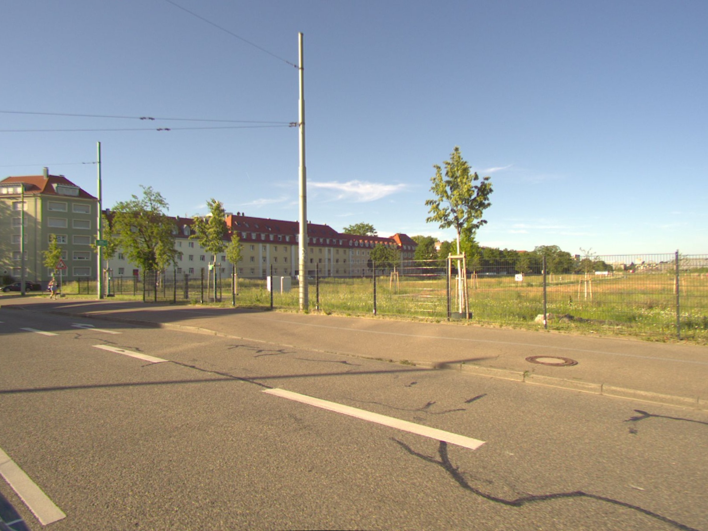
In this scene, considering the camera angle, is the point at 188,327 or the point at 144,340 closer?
the point at 144,340

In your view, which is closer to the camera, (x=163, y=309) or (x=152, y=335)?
(x=152, y=335)

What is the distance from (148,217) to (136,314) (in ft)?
184

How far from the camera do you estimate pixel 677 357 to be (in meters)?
7.85

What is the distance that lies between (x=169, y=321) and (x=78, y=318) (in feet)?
21.1

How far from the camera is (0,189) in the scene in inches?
2996

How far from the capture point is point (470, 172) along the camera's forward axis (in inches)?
542

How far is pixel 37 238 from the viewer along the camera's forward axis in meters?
75.4

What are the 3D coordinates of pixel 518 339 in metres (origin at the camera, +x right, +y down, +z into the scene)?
(3.52, 1.55, 9.70)

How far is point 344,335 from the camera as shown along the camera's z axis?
36.8 feet

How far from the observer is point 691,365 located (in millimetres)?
7182

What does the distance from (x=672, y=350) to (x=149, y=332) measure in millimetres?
12537

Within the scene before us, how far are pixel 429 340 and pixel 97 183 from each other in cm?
2684

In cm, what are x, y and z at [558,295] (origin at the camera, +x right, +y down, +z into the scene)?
(1691, 245, 3771)

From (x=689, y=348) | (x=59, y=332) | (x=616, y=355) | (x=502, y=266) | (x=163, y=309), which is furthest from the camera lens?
(x=163, y=309)

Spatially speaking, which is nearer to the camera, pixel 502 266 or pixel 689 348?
pixel 689 348

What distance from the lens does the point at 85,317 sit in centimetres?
1778

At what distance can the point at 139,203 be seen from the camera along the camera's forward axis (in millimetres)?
69951

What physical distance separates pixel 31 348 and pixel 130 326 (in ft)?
18.2

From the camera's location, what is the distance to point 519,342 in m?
9.43

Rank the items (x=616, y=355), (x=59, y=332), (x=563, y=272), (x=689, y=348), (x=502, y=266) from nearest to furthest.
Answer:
(x=616, y=355) → (x=689, y=348) → (x=563, y=272) → (x=502, y=266) → (x=59, y=332)

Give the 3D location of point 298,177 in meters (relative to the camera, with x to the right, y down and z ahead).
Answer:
(-2.04, -3.15, 16.18)

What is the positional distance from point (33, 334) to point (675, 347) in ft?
50.7
